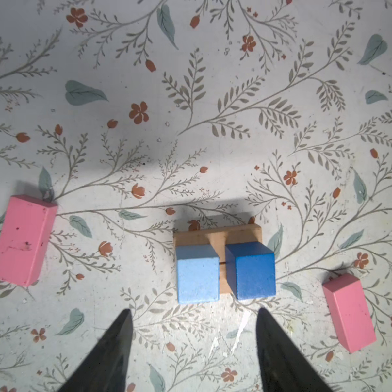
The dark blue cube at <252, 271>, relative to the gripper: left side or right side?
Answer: Right.
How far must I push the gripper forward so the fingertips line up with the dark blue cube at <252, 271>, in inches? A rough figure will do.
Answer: Approx. 2 in.
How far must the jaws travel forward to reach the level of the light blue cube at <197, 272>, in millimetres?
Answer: Approx. 53 mm.
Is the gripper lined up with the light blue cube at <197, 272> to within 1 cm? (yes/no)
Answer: No.
